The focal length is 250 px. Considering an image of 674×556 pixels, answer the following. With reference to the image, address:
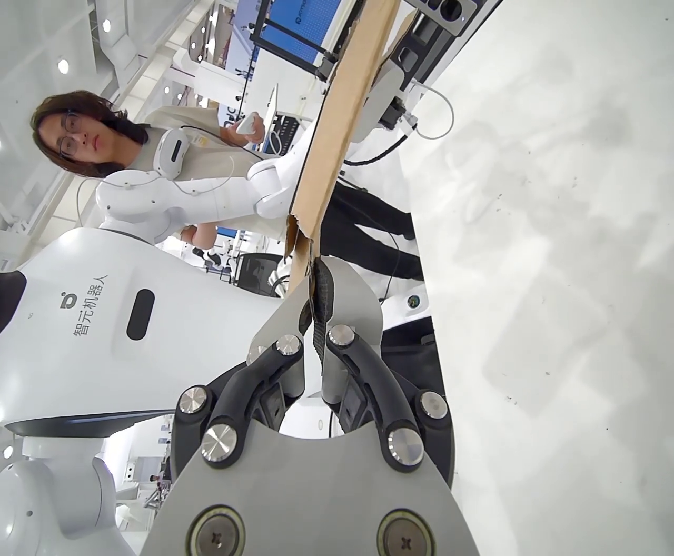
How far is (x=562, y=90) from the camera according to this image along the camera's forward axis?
290 mm

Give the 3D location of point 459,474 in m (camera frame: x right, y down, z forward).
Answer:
(0.195, 0.283, 0.331)

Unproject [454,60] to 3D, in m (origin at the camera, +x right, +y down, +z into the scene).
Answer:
(0.274, -0.432, 0.480)

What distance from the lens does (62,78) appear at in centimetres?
323.6

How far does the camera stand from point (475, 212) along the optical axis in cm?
39.1

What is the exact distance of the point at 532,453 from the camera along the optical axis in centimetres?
25.9

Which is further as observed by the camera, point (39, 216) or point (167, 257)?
point (39, 216)

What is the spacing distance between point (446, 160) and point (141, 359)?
1.912 feet

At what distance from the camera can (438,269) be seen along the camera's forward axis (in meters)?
0.440

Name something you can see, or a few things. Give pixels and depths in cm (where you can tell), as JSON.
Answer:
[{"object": "carton", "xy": [337, 136]}, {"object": "table", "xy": [526, 210], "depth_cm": 31.9}]

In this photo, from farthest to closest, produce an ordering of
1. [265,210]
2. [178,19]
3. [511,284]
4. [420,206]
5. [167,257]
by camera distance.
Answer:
[178,19]
[265,210]
[420,206]
[167,257]
[511,284]

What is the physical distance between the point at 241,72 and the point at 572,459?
17.432 ft

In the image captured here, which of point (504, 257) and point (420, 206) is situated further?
point (420, 206)

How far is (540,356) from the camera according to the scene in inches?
10.84

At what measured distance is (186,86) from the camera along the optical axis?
4451mm

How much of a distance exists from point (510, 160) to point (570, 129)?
7.8 centimetres

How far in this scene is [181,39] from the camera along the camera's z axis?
169.85 inches

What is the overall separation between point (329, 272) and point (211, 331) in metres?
0.327
